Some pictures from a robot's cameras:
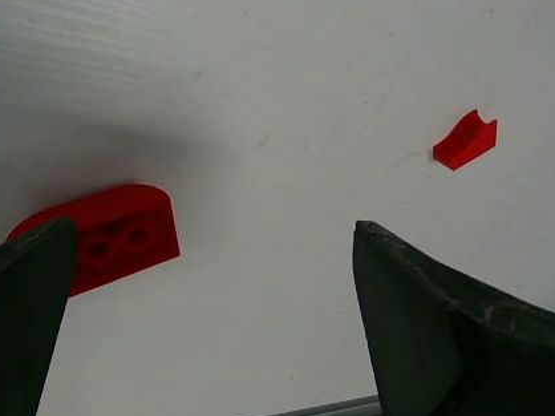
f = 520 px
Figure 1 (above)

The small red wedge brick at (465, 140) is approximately 2 cm in width.
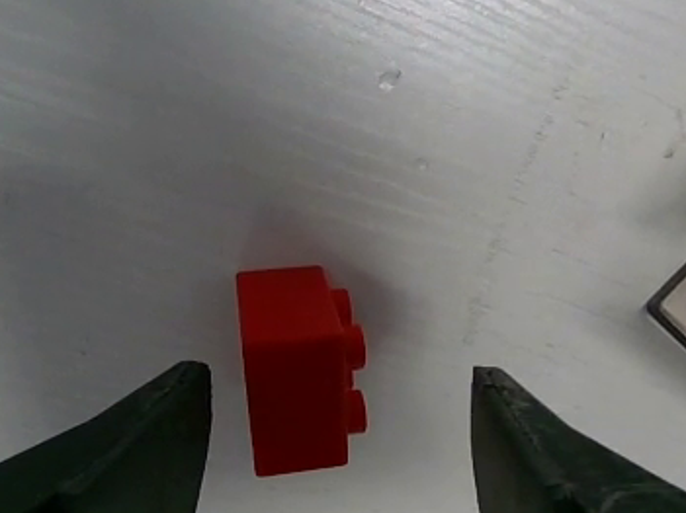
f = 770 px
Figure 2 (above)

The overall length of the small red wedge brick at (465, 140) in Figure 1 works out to 3 cm.
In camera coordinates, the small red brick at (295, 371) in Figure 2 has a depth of 15 cm.
